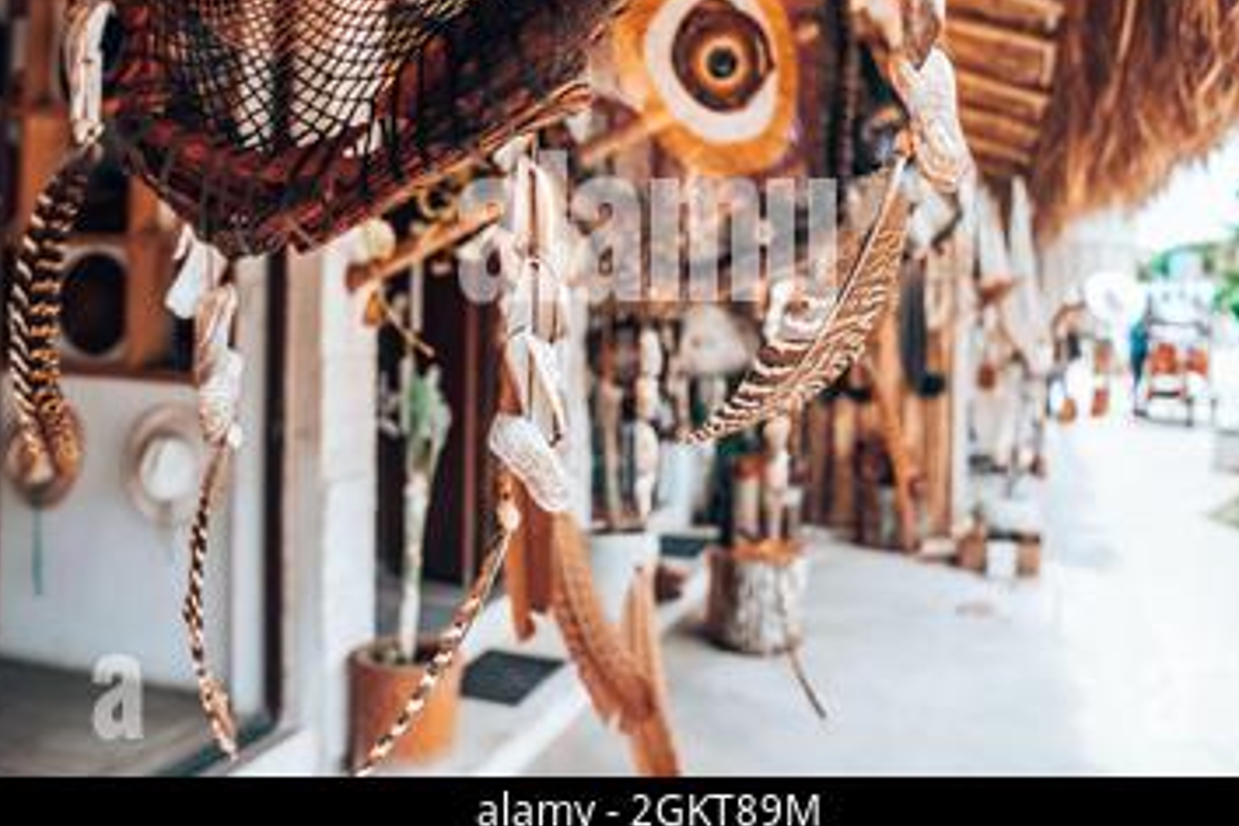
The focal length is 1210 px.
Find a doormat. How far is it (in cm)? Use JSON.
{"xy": [505, 677], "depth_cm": 443.1}
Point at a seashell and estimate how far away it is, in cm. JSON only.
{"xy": [936, 120], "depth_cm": 71.6}
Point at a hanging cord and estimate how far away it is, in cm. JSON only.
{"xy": [519, 400], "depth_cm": 83.0}
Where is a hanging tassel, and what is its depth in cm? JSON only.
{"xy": [50, 257], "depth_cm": 94.5}
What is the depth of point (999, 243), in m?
2.720
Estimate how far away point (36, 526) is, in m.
3.102
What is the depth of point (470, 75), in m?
0.766
